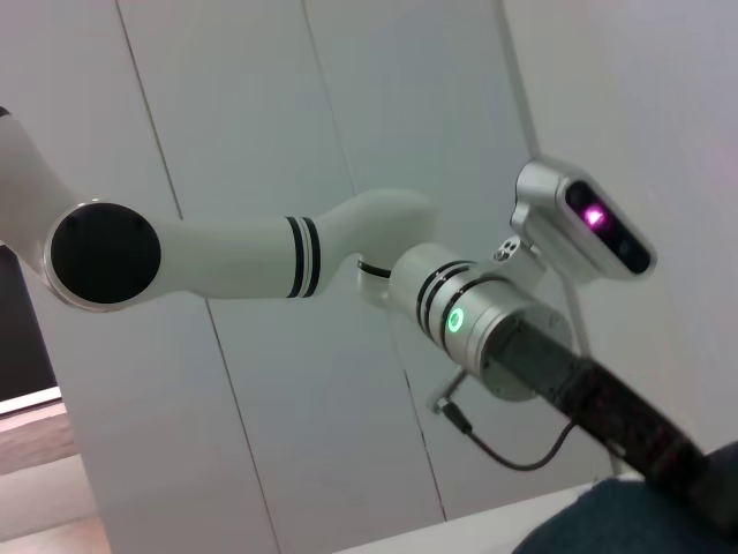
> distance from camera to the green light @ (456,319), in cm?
38.6 centimetres
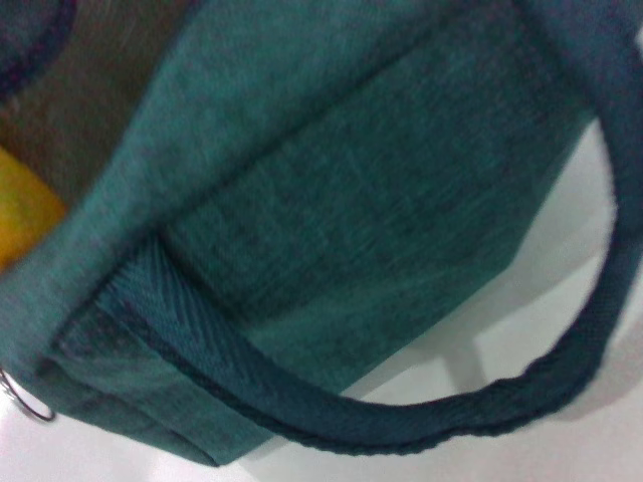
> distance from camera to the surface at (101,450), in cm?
34.0 centimetres
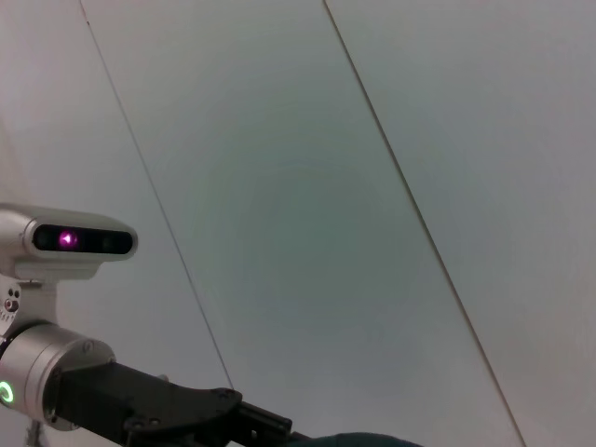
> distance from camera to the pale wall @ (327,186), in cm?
58.1 centimetres
